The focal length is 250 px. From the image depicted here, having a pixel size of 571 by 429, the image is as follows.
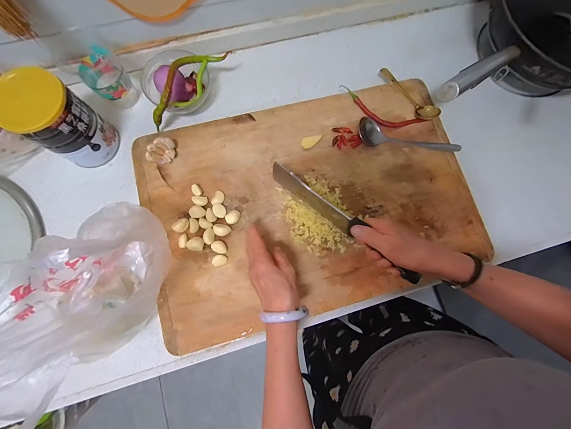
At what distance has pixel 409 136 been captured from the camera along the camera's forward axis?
0.490 metres

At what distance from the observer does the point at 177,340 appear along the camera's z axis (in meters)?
0.415

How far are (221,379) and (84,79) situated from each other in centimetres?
119.8

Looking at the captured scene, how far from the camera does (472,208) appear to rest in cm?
47.5

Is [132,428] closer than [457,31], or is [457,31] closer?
[457,31]

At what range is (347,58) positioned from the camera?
56.8cm

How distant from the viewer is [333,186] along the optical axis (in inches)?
19.01

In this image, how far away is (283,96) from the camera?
0.537m

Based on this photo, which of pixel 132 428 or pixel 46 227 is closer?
pixel 46 227

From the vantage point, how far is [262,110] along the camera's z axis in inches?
19.62

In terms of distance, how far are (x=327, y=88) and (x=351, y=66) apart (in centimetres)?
8.6

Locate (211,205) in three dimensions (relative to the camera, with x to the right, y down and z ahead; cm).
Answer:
(-13.3, -1.7, 45.5)

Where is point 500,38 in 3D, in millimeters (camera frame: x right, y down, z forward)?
(421, -343, 494)

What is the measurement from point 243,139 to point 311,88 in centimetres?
19.3

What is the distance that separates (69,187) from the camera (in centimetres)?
47.5

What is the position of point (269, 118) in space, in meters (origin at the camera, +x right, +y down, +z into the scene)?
(-0.032, -0.187, 0.496)

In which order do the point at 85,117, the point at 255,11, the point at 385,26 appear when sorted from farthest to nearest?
the point at 385,26
the point at 255,11
the point at 85,117

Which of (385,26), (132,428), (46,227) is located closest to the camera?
(46,227)

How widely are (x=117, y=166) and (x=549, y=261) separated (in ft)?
3.438

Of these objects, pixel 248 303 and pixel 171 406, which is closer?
pixel 248 303

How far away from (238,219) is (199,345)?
216mm

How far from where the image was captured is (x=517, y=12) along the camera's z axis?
0.536m

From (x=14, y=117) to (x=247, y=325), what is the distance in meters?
0.458
